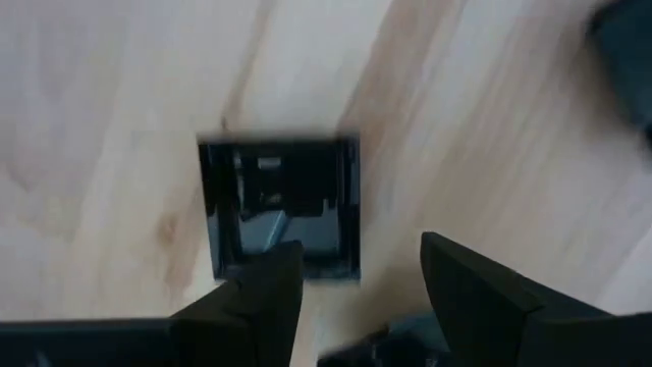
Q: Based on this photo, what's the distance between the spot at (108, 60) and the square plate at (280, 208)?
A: They're about 3.7 inches apart.
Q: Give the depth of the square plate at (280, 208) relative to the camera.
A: Maybe 5.7 inches.
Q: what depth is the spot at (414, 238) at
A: Roughly 5.8 inches from the viewpoint.
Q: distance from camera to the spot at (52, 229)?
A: Roughly 6.3 inches from the viewpoint.
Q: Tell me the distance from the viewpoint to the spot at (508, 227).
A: It's 5.6 inches away.
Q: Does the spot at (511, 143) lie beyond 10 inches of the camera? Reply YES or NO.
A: NO
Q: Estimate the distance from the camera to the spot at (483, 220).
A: It's 5.6 inches away.
